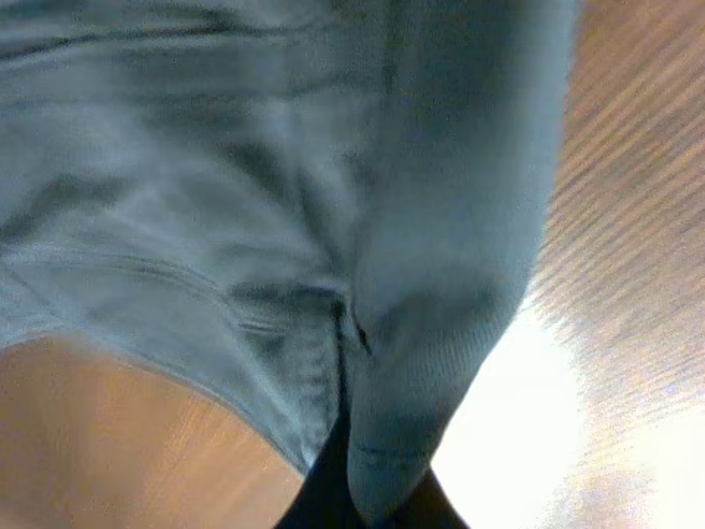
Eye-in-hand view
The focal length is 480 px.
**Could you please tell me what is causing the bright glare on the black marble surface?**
The surface with the glare actually looks like brown wood grain rather than black marble, and the glare seems to be reflected light.

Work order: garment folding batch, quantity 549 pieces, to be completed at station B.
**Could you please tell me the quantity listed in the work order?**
549 pieces

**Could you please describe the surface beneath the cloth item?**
It is lying over a shiny surface with a wood-grain look.

**How far from the camera would you say the grey fabric located at <273, 191> is? (in millimeters) Format: JSON**
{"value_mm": 119}

**Give me the depth of the surface at <604, 237>. (in millimeters) Format: JSON**
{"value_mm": 91}

**Work out how far the surface at <660, 465> is from the camera's viewpoint. (in millimeters) Format: JSON**
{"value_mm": 120}

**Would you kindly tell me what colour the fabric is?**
The fabric is a bluish grey.

